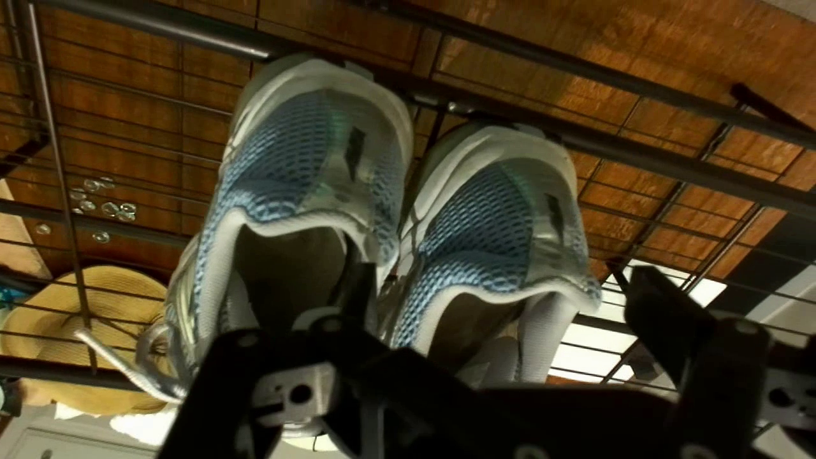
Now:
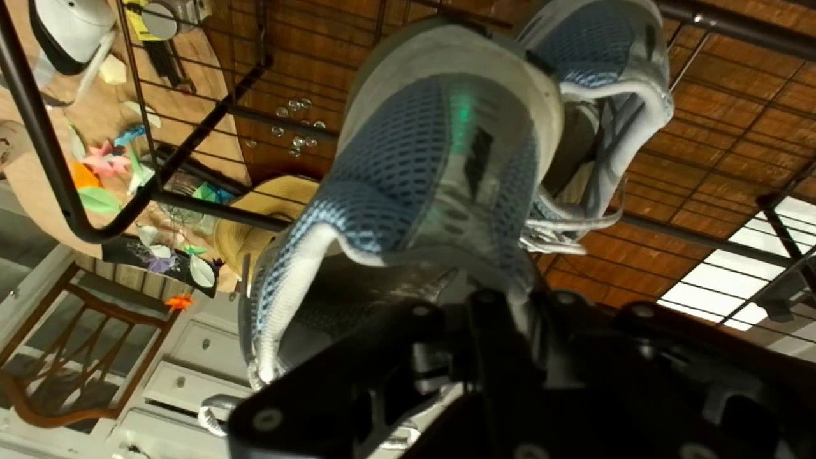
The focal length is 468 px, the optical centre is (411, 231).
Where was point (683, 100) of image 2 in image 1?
hidden
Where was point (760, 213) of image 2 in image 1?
[610, 276]
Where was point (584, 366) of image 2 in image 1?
on the gripper
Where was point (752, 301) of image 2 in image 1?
[619, 359]
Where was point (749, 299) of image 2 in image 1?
[616, 358]
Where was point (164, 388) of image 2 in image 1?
out of view
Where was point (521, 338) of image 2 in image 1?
on the gripper
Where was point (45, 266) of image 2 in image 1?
out of view
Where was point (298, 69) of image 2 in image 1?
[91, 144]
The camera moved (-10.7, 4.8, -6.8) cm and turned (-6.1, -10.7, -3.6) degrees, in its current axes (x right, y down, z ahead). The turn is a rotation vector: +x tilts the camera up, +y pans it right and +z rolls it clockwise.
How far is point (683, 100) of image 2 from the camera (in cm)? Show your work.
Match in image 1: hidden, so can't triangulate
Estimated depth: about 64.2 cm
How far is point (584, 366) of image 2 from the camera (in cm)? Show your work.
Match in image 1: it moves with the camera, so can't triangulate
Estimated depth: about 10.0 cm
